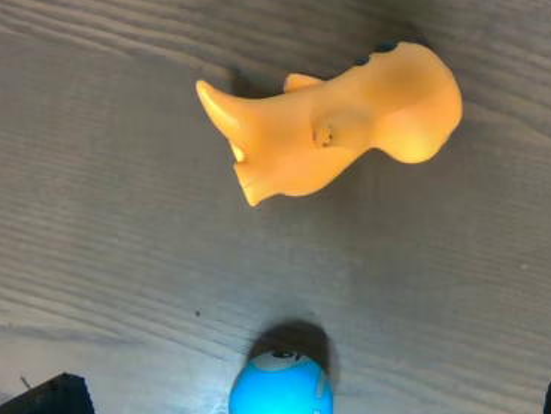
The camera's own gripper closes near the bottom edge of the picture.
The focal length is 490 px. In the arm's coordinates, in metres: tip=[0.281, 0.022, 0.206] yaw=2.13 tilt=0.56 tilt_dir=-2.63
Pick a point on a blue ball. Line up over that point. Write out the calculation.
Blue ball: at (281, 395)
Where the gripper would land: (299, 318)
Error right in the picture ≈ -0.009 m
Error up in the picture ≈ -0.036 m
Picture right, in the arm's axes = (cos(yaw), sin(yaw)) = (cos(2.13), sin(2.13)) = (-0.531, 0.848)
Picture up, in the arm's axes = (-sin(yaw), cos(yaw)) = (-0.848, -0.531)
Move = error right × picture right + error up × picture up = -0.009 × (-0.531, 0.848) + (-0.036) × (-0.848, -0.531) = (0.035, 0.011) m
Goal = tip + move = (0.281, 0.022) + (0.035, 0.011) = (0.316, 0.033) m
Length of the move = √(0.035² + 0.011²) = 0.037 m
Lined up already (within 0.02 m)? 0.037 ≥ 0.02, so no
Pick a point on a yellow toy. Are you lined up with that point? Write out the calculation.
Yellow toy: at (387, 108)
Where the gripper would land: (299, 318)
Error right in the picture ≈ 0.045 m
Error up in the picture ≈ 0.117 m
Picture right, in the arm's axes = (cos(yaw), sin(yaw)) = (cos(2.13), sin(2.13)) = (-0.531, 0.848)
Picture up, in the arm's axes = (-sin(yaw), cos(yaw)) = (-0.848, -0.531)
Move = error right × picture right + error up × picture up = 0.045 × (-0.531, 0.848) + 0.117 × (-0.848, -0.531) = (-0.123, -0.024) m
Goal = tip + move = (0.281, 0.022) + (-0.123, -0.024) = (0.158, -0.002) m
Length of the move = √((-0.123)² + (-0.024)²) = 0.125 m
Lined up (within 0.02 m)? 0.125 ≥ 0.02, so no
